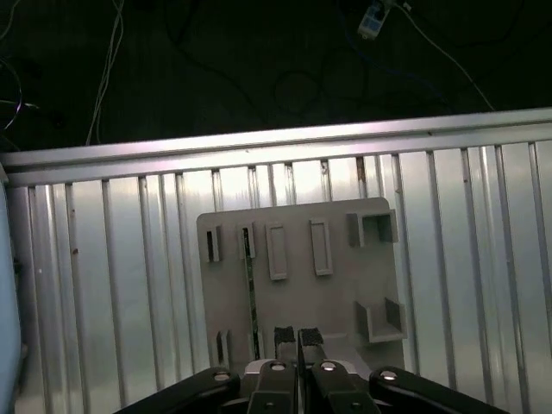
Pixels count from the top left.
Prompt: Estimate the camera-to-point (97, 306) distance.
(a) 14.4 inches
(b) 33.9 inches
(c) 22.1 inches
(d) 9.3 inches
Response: a

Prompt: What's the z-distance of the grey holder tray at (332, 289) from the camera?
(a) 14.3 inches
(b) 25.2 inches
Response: a

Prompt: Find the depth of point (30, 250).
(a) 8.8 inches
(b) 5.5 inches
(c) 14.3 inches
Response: c

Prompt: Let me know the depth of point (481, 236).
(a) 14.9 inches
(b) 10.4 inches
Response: a

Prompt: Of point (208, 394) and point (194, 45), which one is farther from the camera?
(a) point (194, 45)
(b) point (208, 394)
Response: a

